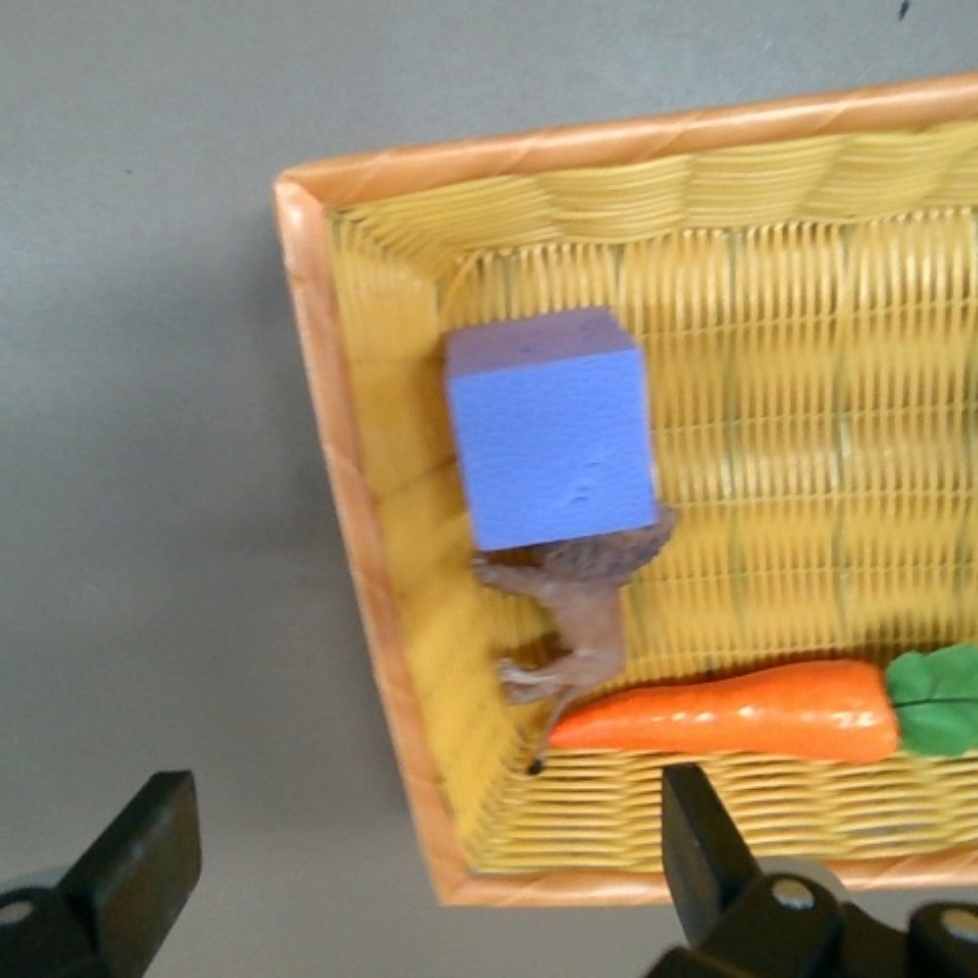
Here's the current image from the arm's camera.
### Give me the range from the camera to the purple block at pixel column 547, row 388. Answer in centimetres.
Around 23.7 centimetres.

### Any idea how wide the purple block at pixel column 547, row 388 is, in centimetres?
Around 5.8 centimetres.

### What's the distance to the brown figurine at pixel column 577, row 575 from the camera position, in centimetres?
Around 29.8 centimetres.

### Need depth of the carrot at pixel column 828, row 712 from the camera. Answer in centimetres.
Around 31.4 centimetres.

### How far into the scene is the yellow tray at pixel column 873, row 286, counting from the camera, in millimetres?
Around 286 millimetres.

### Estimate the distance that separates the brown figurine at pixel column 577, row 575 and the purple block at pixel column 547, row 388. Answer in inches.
Around 3.5 inches.

